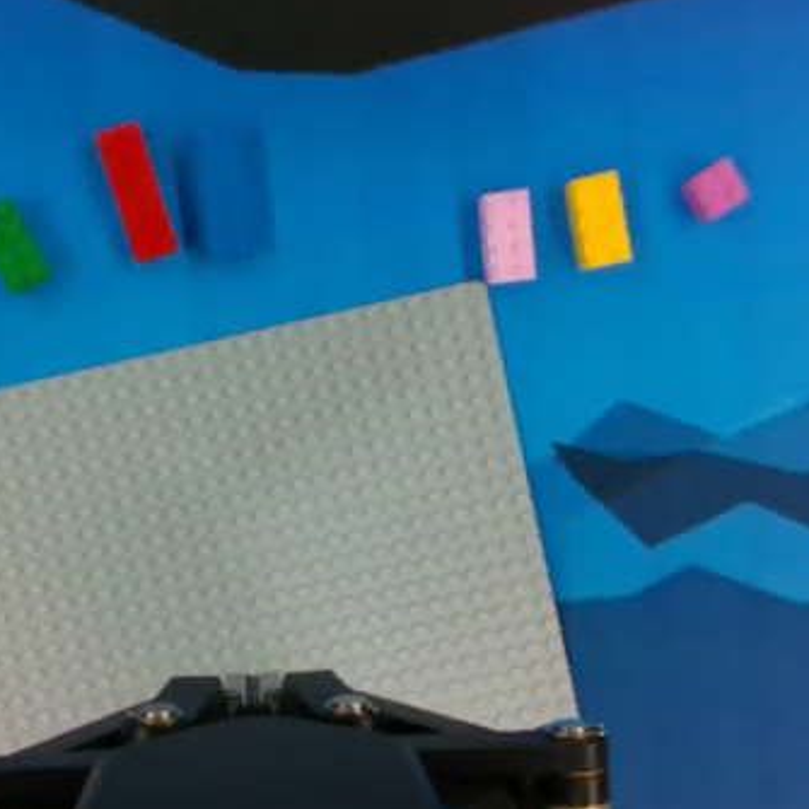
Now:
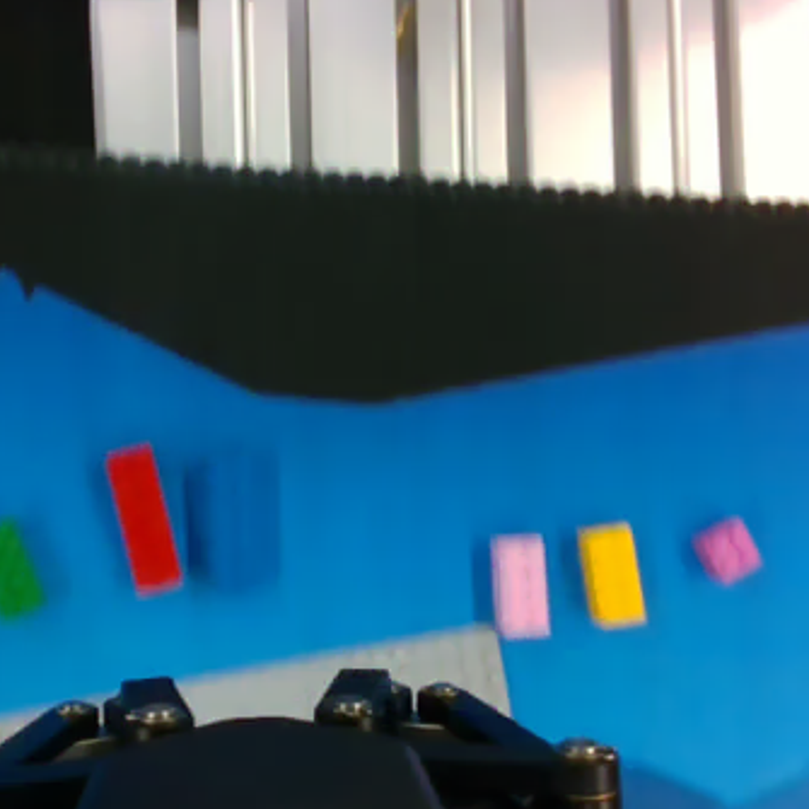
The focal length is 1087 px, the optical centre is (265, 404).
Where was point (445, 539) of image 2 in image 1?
[431, 199]
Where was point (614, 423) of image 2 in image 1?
[593, 75]
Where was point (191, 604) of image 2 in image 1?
[189, 275]
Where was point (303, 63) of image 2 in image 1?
out of view
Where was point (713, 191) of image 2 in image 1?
out of view
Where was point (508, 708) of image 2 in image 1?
[500, 354]
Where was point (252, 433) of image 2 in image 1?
[236, 107]
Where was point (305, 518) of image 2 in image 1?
[293, 186]
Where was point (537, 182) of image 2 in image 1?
out of view
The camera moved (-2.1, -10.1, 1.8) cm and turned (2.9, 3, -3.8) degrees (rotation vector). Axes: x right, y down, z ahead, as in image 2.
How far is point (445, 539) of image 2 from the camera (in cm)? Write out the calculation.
Match in image 1: (431, 199)
Lens distortion: small
With the camera's turn undone = (431, 199) rotated by (-2.9, -3, 3.8) degrees = (383, 266)
Parallax in y = 266 − 539 = -273 px
Pixels from centre = 266 − 404 = -138 px
Depth = (focal length × move down − pixels from centre × move ahead) ÷ parallax = (1087 × (-10.1) − (-138) × 1.8) ÷ (-273) = (-10978.7 − (-248.4)) ÷ (-273) = -10730.3 ÷ (-273) = 39.3 cm
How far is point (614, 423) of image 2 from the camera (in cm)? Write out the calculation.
Match in image 1: (593, 75)
Lens distortion: small
With the camera's turn undone = (593, 75) rotated by (-2.9, -3, 3.8) degrees = (547, 158)
Parallax in y = 158 − 423 = -265 px
Pixels from centre = 158 − 404 = -246 px
Depth = (focal length × move down − pixels from centre × move ahead) ÷ parallax = (1087 × (-10.1) − (-246) × 1.8) ÷ (-265) = (-10978.7 − (-442.8)) ÷ (-265) = -10535.9 ÷ (-265) = 39.8 cm
